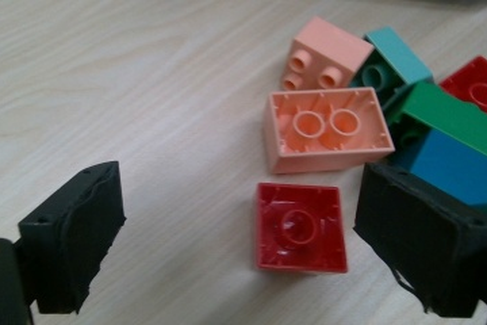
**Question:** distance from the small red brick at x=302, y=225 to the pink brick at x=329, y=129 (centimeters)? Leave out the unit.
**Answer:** 4.4

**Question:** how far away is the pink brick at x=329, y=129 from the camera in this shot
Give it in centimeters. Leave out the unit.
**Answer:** 12.8

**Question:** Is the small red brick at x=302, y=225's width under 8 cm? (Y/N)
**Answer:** Y.

